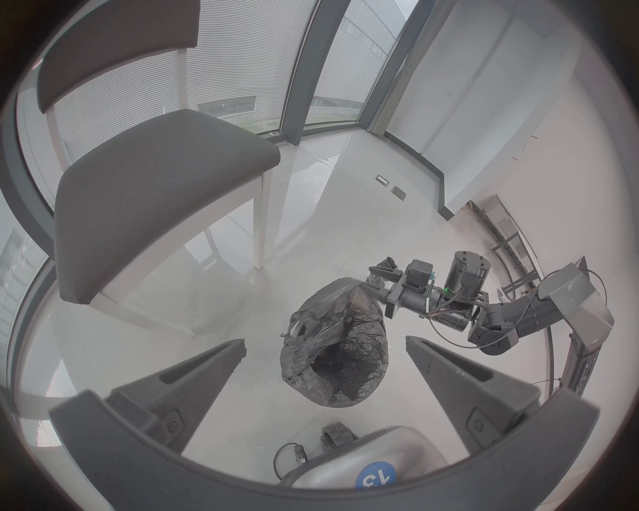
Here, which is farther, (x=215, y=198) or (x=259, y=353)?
(x=259, y=353)

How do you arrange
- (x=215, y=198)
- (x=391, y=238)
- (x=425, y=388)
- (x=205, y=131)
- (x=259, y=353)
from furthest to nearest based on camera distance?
(x=391, y=238)
(x=425, y=388)
(x=259, y=353)
(x=205, y=131)
(x=215, y=198)

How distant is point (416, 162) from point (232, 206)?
260.1 cm

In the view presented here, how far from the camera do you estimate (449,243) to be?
119.7cm

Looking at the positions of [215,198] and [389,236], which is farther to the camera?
[389,236]

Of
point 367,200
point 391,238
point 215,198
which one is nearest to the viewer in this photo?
point 215,198

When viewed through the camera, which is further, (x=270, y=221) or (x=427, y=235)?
(x=427, y=235)

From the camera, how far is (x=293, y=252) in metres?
0.697

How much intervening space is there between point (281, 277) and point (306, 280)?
9.3cm

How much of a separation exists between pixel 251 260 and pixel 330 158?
3.343ft

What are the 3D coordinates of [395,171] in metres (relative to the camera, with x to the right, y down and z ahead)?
(0.763, -0.848, 1.532)

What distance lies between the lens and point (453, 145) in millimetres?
1732

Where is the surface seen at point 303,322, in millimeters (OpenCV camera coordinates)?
(-31, 125, 317)

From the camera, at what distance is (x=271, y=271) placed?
62.8 cm

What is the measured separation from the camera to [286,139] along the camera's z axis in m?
1.141

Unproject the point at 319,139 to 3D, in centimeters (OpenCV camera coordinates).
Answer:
(-0.1, -103.1, 134.5)

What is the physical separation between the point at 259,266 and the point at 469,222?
2380mm

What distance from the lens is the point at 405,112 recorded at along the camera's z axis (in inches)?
70.47

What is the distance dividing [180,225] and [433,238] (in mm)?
1397

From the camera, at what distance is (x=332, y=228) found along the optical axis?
83.6 cm

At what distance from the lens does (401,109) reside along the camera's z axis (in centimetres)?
178.6

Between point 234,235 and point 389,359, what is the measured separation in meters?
0.795

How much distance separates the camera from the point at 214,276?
54.4 centimetres
